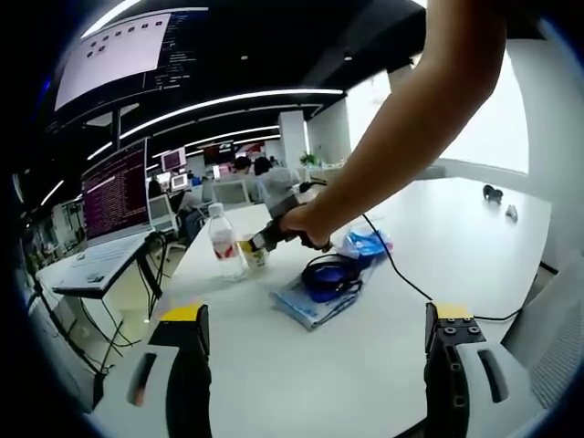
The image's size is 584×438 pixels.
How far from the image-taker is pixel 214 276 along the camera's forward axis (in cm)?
43.7

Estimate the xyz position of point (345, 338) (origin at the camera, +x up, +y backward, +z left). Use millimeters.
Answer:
(-165, -244, -51)

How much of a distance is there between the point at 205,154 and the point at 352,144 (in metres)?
3.426

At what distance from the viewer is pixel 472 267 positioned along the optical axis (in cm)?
32.4

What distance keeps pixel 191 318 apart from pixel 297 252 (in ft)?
1.449

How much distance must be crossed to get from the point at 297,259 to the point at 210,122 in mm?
6027

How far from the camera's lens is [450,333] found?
2.45 inches

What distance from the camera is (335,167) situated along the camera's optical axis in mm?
3636

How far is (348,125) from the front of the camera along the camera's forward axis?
14.662 ft

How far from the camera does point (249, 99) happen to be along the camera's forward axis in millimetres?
4026

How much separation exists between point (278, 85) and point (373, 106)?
2157 millimetres

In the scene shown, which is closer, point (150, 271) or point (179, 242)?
point (150, 271)

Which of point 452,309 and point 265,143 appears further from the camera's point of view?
point 265,143

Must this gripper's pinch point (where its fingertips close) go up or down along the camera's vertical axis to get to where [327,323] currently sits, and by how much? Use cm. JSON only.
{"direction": "down", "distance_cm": 10.5}

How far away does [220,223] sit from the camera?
37.5cm

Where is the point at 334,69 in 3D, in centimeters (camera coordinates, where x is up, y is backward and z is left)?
(319.7, -300.4, -48.8)

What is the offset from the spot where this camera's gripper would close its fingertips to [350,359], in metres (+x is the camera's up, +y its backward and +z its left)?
(-0.127, -0.083, -0.056)

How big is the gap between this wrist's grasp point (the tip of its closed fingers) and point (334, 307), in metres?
0.197

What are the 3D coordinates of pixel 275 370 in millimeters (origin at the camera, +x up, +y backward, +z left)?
(-192, -200, 47)

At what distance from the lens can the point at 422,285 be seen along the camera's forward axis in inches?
12.65

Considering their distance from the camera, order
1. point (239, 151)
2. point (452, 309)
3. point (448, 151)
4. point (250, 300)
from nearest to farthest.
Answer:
point (452, 309) < point (250, 300) < point (448, 151) < point (239, 151)

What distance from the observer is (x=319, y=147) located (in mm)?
6228

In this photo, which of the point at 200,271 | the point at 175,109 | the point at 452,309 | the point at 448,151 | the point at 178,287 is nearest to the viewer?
the point at 452,309

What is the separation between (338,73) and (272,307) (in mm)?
4474

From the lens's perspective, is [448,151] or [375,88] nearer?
[448,151]

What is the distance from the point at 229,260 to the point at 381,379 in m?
0.360

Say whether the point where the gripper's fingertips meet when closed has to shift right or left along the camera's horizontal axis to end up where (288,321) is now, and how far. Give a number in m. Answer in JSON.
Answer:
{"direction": "left", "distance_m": 0.033}
